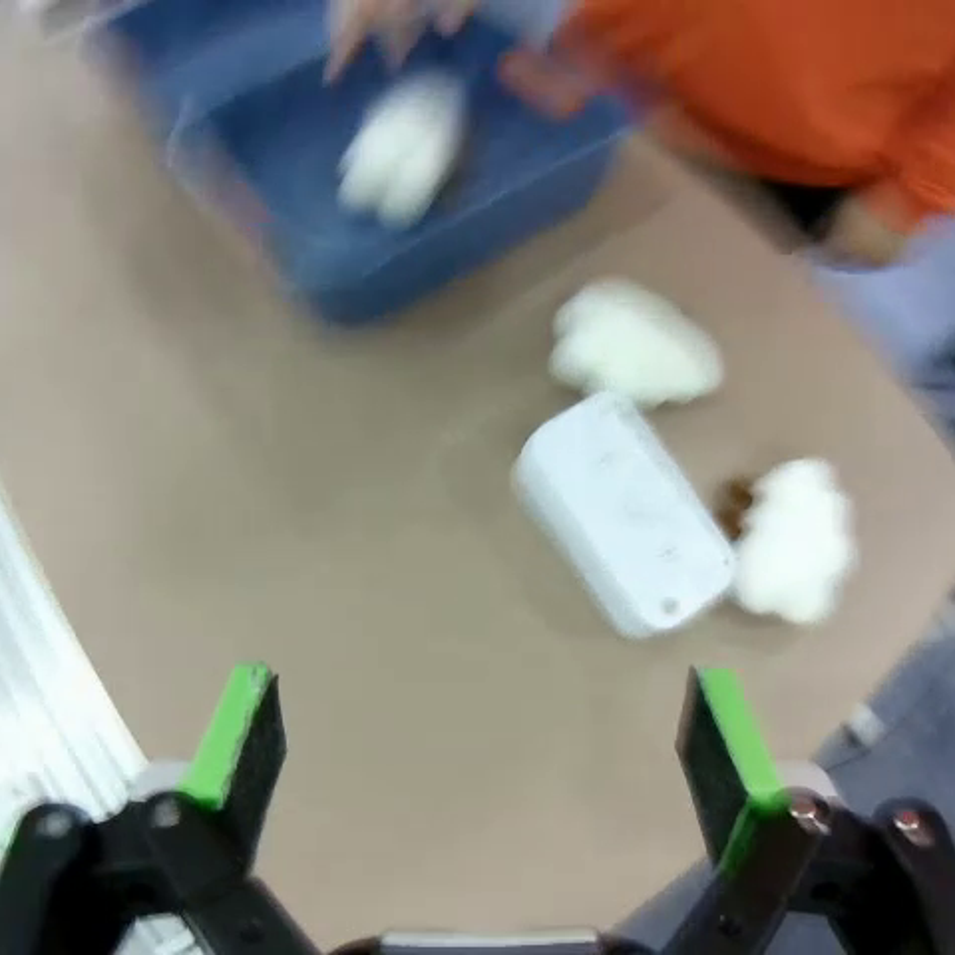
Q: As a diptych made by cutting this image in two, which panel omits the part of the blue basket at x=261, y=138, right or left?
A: Right
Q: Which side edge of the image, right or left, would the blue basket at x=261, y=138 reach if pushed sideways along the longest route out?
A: Right
